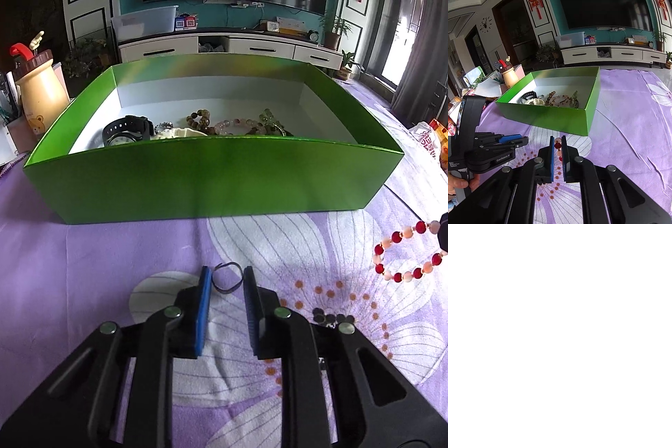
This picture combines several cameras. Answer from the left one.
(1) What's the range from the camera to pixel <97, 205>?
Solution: Maybe 5.3 in.
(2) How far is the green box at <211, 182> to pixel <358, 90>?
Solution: Around 21.4 in, point to point.
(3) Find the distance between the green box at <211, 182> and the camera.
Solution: That's 5.0 in.
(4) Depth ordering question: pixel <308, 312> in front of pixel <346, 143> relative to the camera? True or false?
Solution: false
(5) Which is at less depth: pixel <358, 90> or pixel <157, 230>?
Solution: Closer: pixel <157, 230>
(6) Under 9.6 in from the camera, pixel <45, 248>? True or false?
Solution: true
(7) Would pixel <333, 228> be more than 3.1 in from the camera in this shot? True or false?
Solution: true
